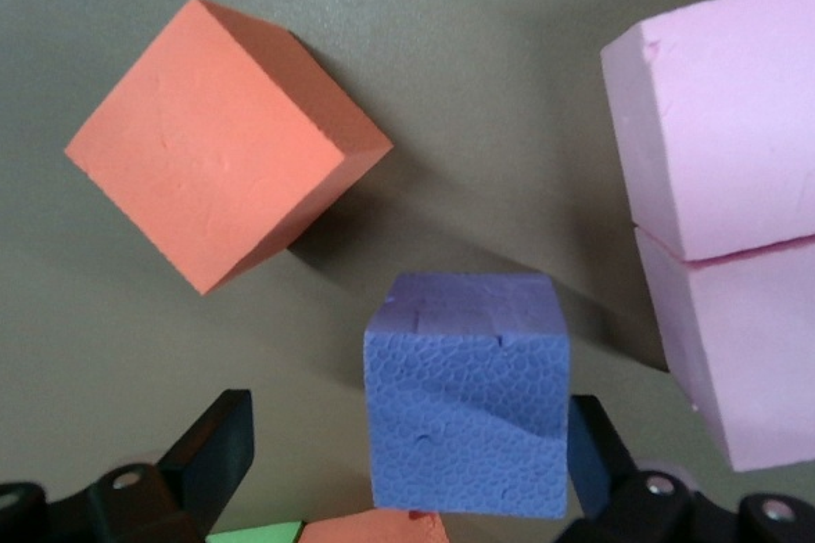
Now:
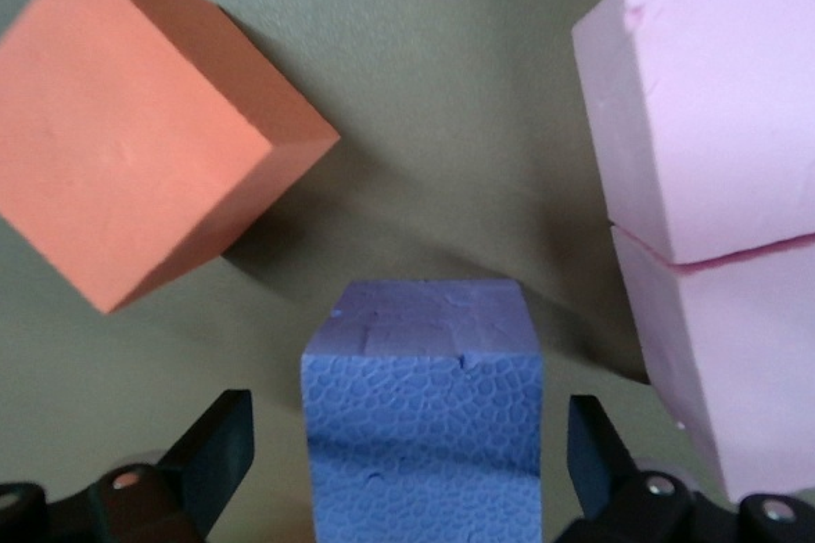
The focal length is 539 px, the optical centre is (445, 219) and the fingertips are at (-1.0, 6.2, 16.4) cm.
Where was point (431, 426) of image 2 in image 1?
[473, 395]
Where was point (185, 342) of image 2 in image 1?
[256, 323]
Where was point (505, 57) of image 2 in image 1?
[540, 76]
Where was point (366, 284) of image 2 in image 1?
[414, 276]
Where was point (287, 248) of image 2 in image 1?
[345, 243]
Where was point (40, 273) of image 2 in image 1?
[151, 260]
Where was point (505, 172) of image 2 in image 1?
[539, 177]
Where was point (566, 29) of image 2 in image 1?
[595, 51]
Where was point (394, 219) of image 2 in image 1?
[439, 218]
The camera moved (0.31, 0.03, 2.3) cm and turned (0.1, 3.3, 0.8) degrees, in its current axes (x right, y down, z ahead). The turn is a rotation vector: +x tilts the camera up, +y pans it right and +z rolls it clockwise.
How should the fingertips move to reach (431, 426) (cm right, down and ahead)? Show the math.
Same point in image 1: (473, 395)
Lens distortion: small
Corrected for the turn = (473, 395) rotated by (-0.1, -3.3, -0.8) degrees = (444, 396)
Shift in y = 396 − 426 = -30 px
Pixels from centre = 396 − 219 = 177 px
Depth = (focal length × move down − pixels from centre × move ahead) / shift = (539 × 0.03 − 177 × 2.3) / (-30) = (16.17 − 407.1) / (-30) = -390.93 / (-30) = 13.0 cm
Right of the camera = (x − centre x) × depth / focal length = (431 − 445) × 13.0 / 539 = -0.3 cm
Down from the camera = (y − centre y) × depth / focal length = (426 − 219) × 13.0 / 539 = 5.0 cm
From the fingertips = (right, down, depth) − fingertips = (-0.3, 5.0, 13.0) − (-1.0, 6.2, 16.4) = (0.7, -1.2, -3.4) cm
Is that point where the fingertips would close? maybe
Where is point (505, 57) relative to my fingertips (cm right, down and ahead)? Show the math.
Same point in image 1: (540, 76)
Lens distortion: small
Corrected for the turn = (540, 76) rotated by (-0.1, -3.3, -0.8) degrees = (506, 77)
Shift in y = 77 − 57 = 20 px
Pixels from centre = 77 − 219 = -142 px
Depth = (focal length × move down − pixels from centre × move ahead) / shift = (539 × 0.03 − (-142) × 2.3) / 20 = (16.17 − (-326.6)) / 20 = 342.77 / 20 = 17.1 cm
Right of the camera = (x − centre x) × depth / focal length = (505 − 445) × 17.1 / 539 = 1.9 cm
Down from the camera = (y − centre y) × depth / focal length = (57 − 219) × 17.1 / 539 = -5.1 cm
From the fingertips = (right, down, depth) − fingertips = (1.9, -5.1, 17.1) − (-1.0, 6.2, 16.4) = (2.9, -11.3, 0.7) cm
Is that point where the fingertips would close? no
